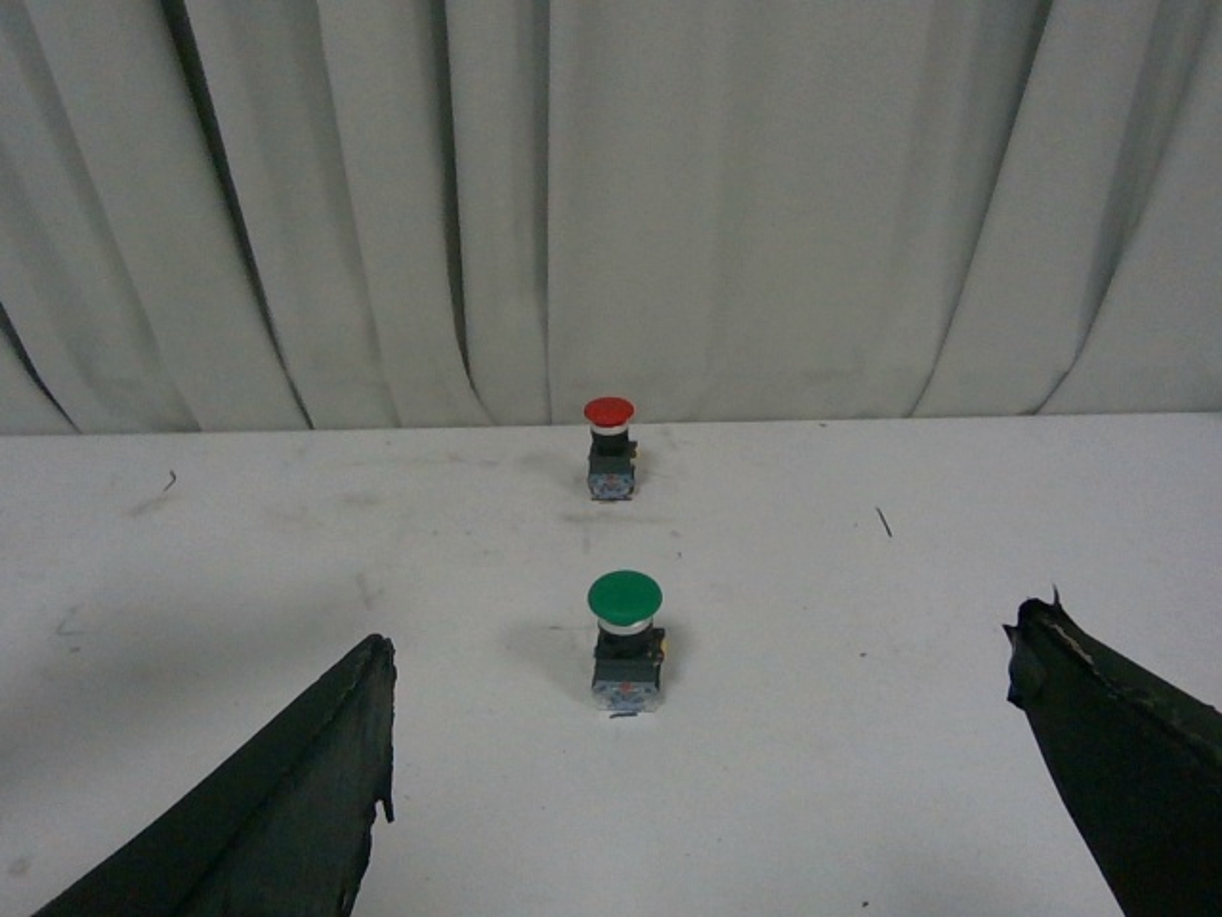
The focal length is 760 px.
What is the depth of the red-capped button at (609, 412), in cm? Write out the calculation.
Actual size ≈ 3.6 cm
Opposite edges: (585, 412), (632, 412)
Size in pixels = 632 - 585 = 47 px
Distance = focal length × actual size / size in pixels = 760 × 3.6 / 47 = 58.2 cm
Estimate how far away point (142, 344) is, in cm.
67.9
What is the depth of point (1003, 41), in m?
0.522
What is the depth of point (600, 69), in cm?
52.9
